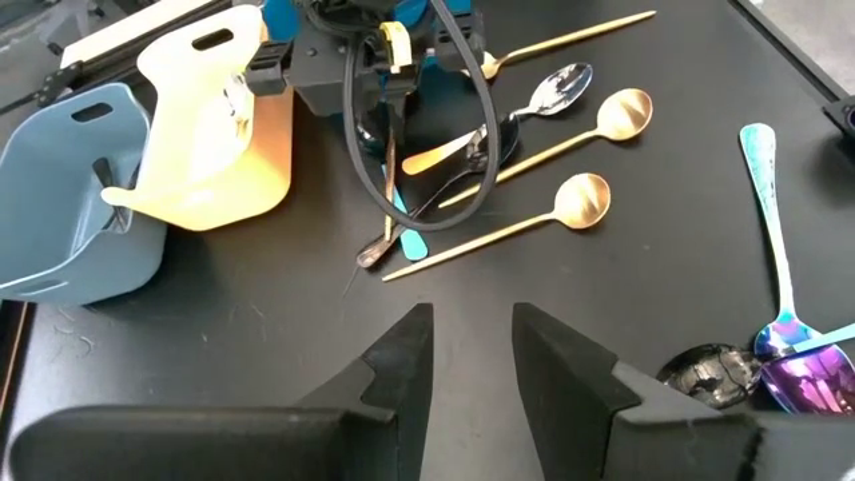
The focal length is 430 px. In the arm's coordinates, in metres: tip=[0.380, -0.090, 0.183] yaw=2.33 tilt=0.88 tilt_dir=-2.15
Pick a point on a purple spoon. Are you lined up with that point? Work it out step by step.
Purple spoon: at (808, 381)
Where the gripper would land if lowered straight down: (530, 413)
Gap right in the picture ≈ 0.142 m
Gap up in the picture ≈ 0.007 m
Picture right, in the arm's axes = (cos(yaw), sin(yaw)) = (cos(2.33), sin(2.33)) = (-0.688, 0.725)
Picture up, in the arm's axes = (-sin(yaw), cos(yaw)) = (-0.725, -0.688)
Move = gap right * picture right + gap up * picture up = 0.142 * (-0.688, 0.725) + 0.007 * (-0.725, -0.688) = (-0.103, 0.098) m
New position = tip + move = (0.380, -0.090) + (-0.103, 0.098) = (0.277, 0.008) m
Distance to move = sqrt((-0.103)^2 + 0.098^2) = 0.142 m
Lined up (within 0.02 m)? 0.142 >= 0.02, so no
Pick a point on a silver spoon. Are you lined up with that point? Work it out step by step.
Silver spoon: at (565, 84)
Where the gripper would land if lowered straight down: (530, 413)
Gap right in the picture ≈ 0.055 m
Gap up in the picture ≈ 0.240 m
Picture right, in the arm's axes = (cos(yaw), sin(yaw)) = (cos(2.33), sin(2.33)) = (-0.688, 0.725)
Picture up, in the arm's axes = (-sin(yaw), cos(yaw)) = (-0.725, -0.688)
Move = gap right * picture right + gap up * picture up = 0.055 * (-0.688, 0.725) + 0.240 * (-0.725, -0.688) = (-0.212, -0.125) m
New position = tip + move = (0.380, -0.090) + (-0.212, -0.125) = (0.168, -0.215) m
Distance to move = sqrt((-0.212)^2 + (-0.125)^2) = 0.246 m
Lined up (within 0.02 m)? 0.246 >= 0.02, so no
